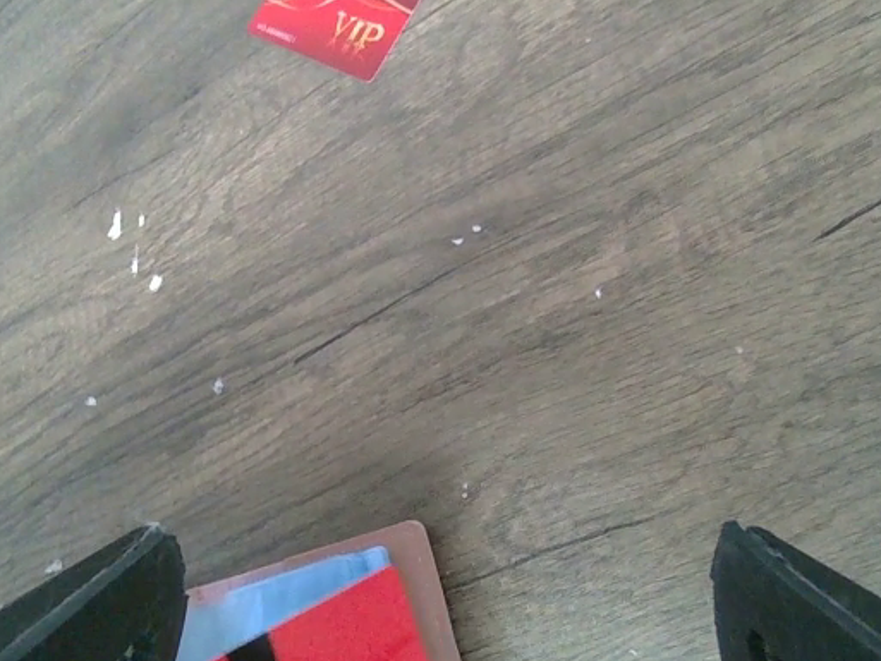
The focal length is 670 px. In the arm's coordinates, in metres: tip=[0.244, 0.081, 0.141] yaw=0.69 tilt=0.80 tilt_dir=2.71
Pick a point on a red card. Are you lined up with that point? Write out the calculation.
Red card: pixel (339, 4)
Spot straight below the gripper: (616, 538)
Gap right in the image ~ -0.108 m
Gap up in the image ~ 0.230 m
Image right, in the arm's axes = (cos(yaw), sin(yaw)) = (cos(0.69), sin(0.69)) = (0.771, 0.637)
Image up, in the arm's axes = (-sin(yaw), cos(yaw)) = (-0.637, 0.771)
Move = gap right * image right + gap up * image up = -0.108 * (0.771, 0.637) + 0.230 * (-0.637, 0.771) = (-0.230, 0.109) m
Goal = tip + move = (0.244, 0.081) + (-0.230, 0.109) = (0.014, 0.190) m
Distance to move = sqrt((-0.230)**2 + 0.109**2) = 0.255 m
Lined up (within 0.02 m)? 0.255 >= 0.02, so no
